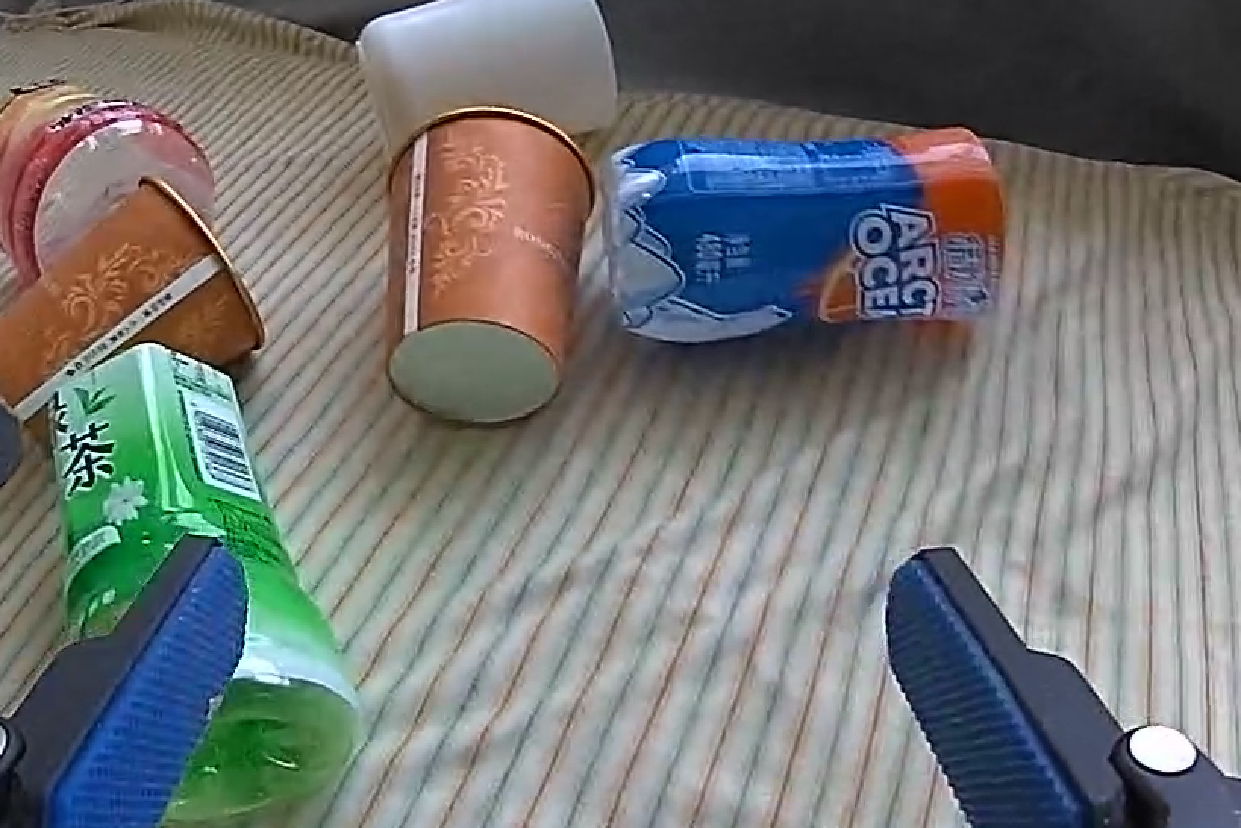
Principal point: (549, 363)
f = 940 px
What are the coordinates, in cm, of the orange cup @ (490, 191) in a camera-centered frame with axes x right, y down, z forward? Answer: (-2.0, -3.4, 28.0)
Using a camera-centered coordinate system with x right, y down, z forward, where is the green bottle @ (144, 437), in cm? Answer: (-10.2, 3.3, 21.3)
